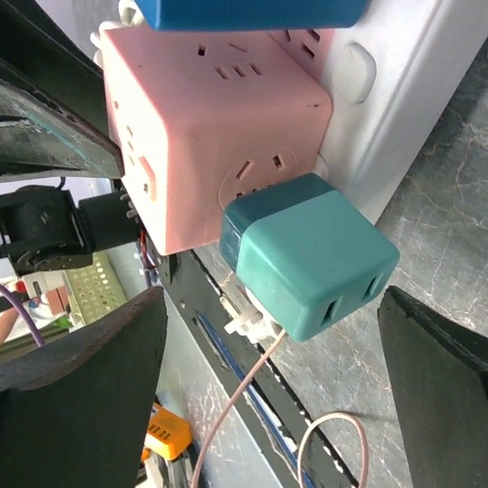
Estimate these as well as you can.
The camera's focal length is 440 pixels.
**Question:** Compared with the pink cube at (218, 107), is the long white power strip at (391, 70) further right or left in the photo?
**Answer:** right

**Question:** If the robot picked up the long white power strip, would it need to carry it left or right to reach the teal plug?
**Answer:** left

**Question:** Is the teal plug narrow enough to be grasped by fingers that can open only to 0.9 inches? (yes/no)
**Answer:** no

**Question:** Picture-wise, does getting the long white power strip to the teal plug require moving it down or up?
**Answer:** down

